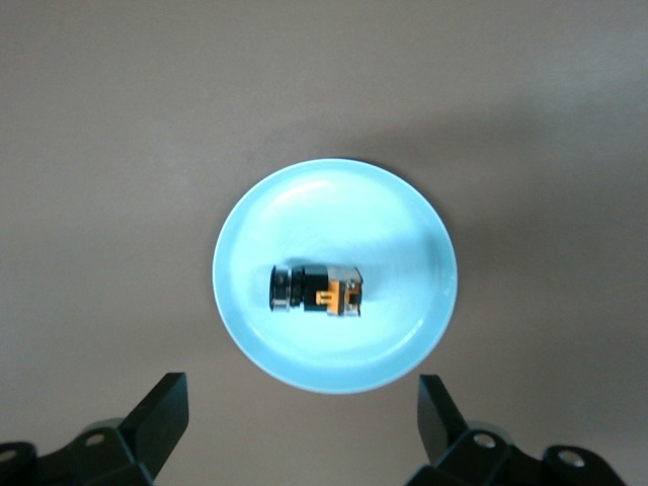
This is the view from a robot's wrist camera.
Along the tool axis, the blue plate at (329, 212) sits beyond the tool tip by 14 centimetres.
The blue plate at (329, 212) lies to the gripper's right.
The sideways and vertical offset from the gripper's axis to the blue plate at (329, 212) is 1 centimetre to the right and 8 centimetres up.
